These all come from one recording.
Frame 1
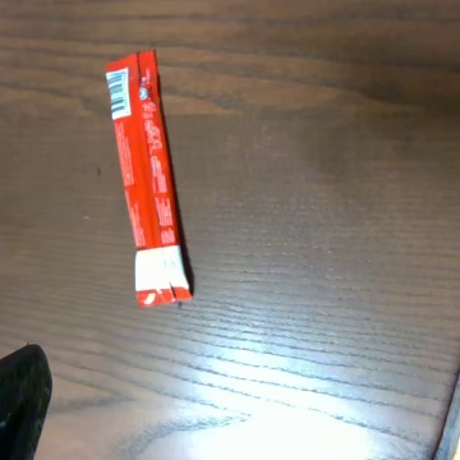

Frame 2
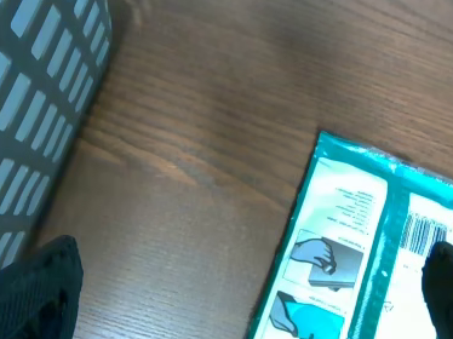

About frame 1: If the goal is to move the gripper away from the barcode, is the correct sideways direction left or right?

Right

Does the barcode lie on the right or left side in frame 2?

Right

